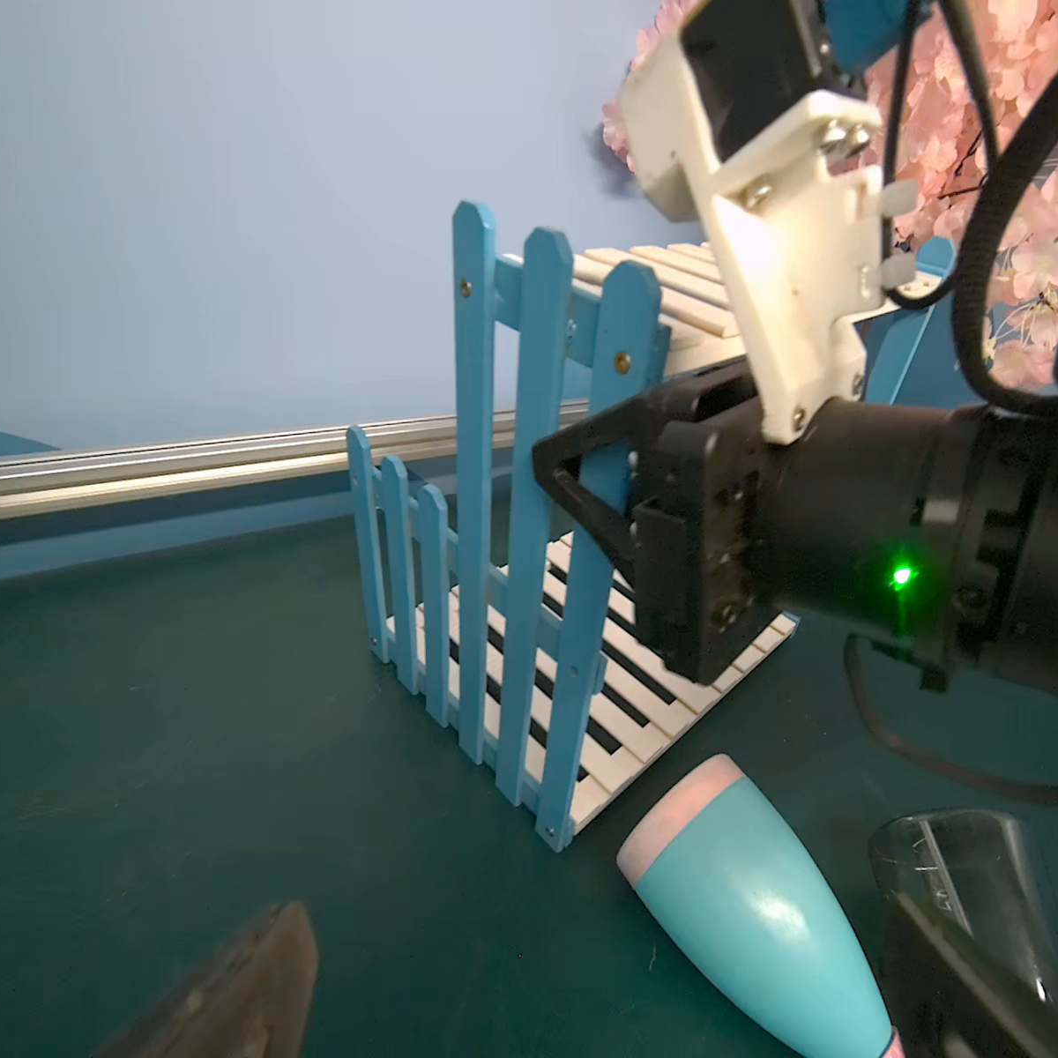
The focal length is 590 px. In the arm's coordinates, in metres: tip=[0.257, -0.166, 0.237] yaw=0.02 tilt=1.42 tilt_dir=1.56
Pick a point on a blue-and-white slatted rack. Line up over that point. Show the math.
Blue-and-white slatted rack: at (610, 306)
Where the gripper would land: below the image
Gap right in the image ≈ -0.004 m
Gap up in the image ≈ 0.132 m
Image right, in the arm's axes = (cos(yaw), sin(yaw)) = (cos(0.02), sin(0.02)) = (1.000, 0.020)
Image up, in the arm's axes = (-sin(yaw), cos(yaw)) = (-0.020, 1.000)
Move = gap right × image right + gap up × image up = -0.004 × (1.000, 0.020) + 0.132 × (-0.020, 1.000) = (-0.007, 0.132) m
Target = tip + move = (0.257, -0.166) + (-0.007, 0.132) = (0.250, -0.034) m
Distance to move = √((-0.007)² + 0.132²) = 0.132 m
Lined up before the move (within 0.02 m)? 0.132 ≥ 0.02, so no
